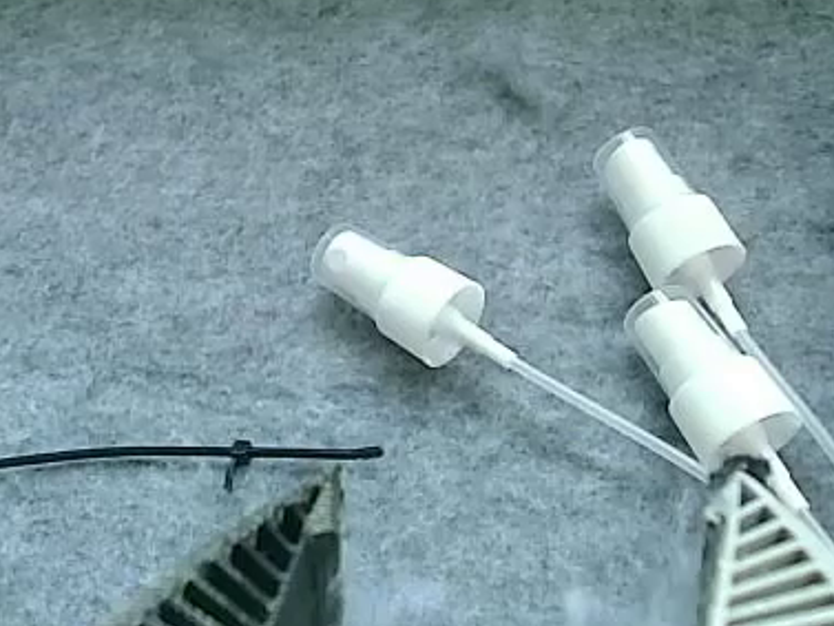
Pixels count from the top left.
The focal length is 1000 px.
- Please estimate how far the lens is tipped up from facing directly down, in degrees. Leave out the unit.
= 34
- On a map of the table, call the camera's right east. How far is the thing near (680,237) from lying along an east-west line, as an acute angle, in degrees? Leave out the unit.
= 65
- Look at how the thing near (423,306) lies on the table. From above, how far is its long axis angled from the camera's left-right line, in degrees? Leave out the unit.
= 34
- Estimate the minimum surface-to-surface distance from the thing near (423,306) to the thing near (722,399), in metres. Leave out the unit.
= 0.027
